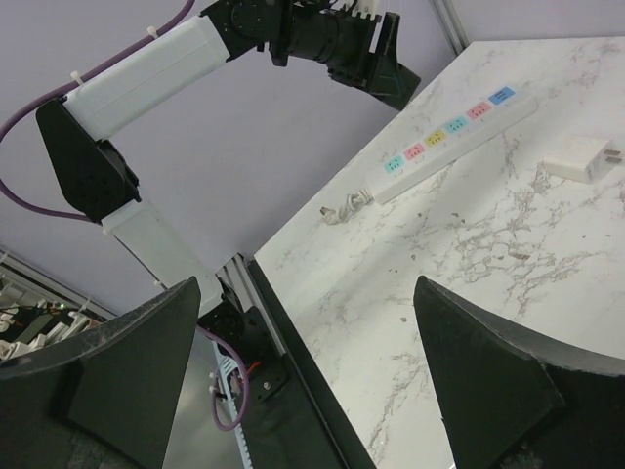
Would taping a card over the right half of the image leave the white charger mostly uncovered?
no

Was the camera aimed too far left to have the white charger centred?
yes

